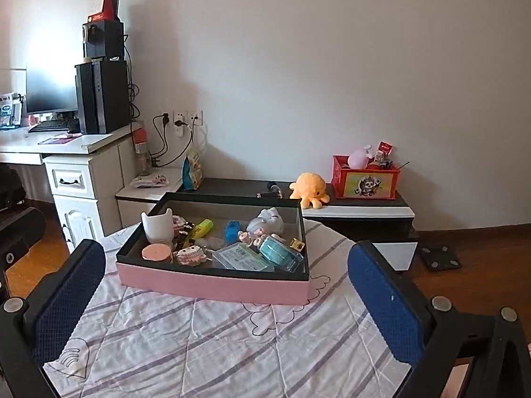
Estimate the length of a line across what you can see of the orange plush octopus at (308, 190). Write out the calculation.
Physical span ≈ 17.3 cm
Edge pixels: (297, 178), (322, 205)
Span in pixels = √((322 - 297)² + (205 - 178)²) = 37 px
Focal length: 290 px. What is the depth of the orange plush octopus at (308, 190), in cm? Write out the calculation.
Distance from the camera = focal length · physical span / span in pixels = 290 · 17.3 / 37 = 135.6 cm
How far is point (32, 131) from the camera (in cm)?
160.0
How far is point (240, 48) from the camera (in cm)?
145.5
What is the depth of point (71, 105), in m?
1.555
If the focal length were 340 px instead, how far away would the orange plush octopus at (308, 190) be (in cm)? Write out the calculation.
Distance from the camera = focal length · physical span / span in pixels = 340 · 17.3 / 37 = 159.0 cm
